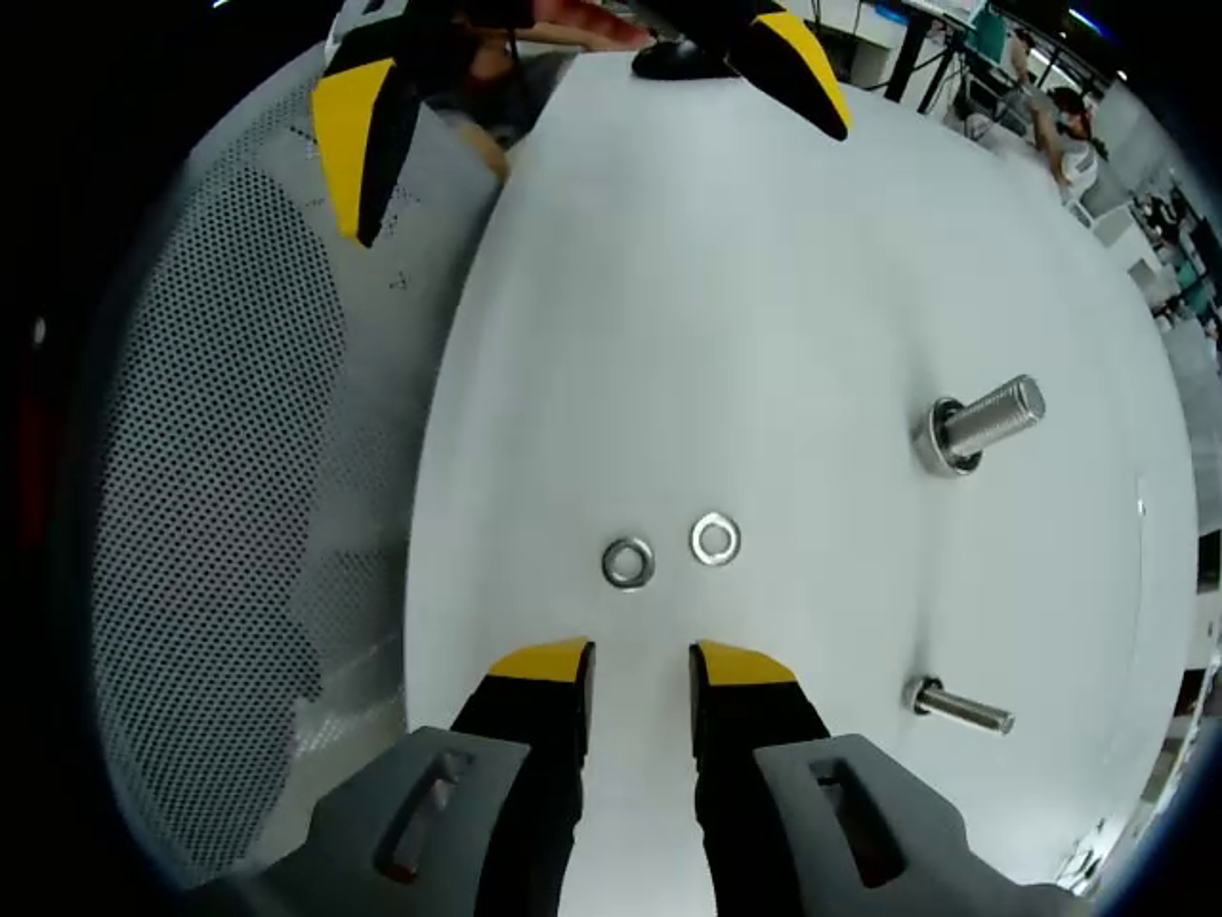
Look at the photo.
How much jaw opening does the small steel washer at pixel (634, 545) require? 0.7 inches
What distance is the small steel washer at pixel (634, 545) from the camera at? 5.8 inches
